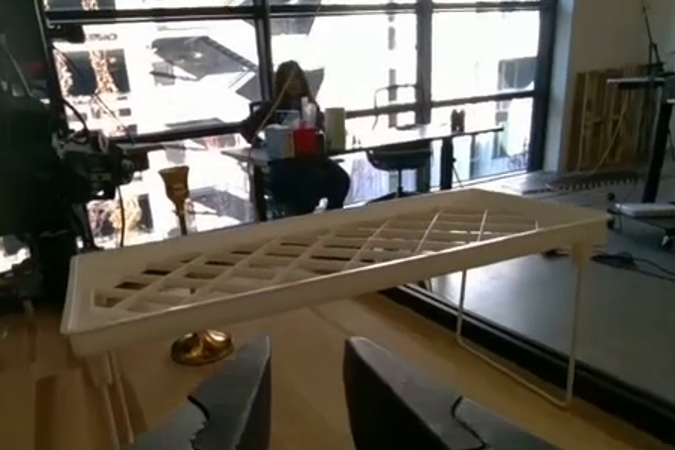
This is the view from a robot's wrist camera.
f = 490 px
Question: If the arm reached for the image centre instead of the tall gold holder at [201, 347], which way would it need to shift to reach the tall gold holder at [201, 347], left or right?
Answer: Left

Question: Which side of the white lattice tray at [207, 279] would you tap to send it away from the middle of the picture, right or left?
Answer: Right

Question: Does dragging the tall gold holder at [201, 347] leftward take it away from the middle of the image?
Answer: Yes

